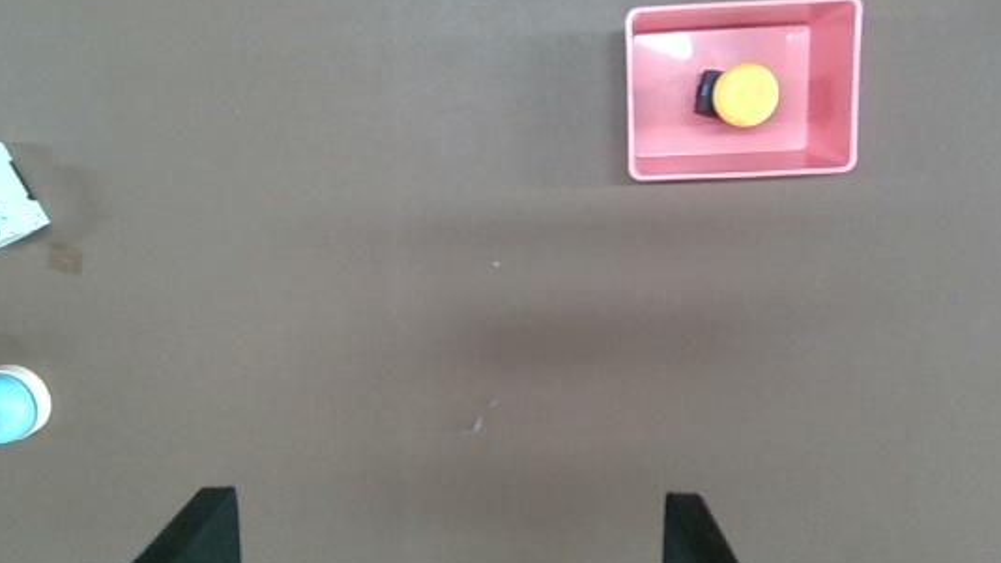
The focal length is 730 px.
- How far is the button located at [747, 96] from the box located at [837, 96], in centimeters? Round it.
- Approx. 8 centimeters
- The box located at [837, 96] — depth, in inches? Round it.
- Approx. 19 inches
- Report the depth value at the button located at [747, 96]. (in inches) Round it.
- Approx. 18 inches
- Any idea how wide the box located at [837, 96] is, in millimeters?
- Approx. 154 millimeters
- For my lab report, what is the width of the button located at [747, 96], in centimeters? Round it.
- Approx. 4 centimeters
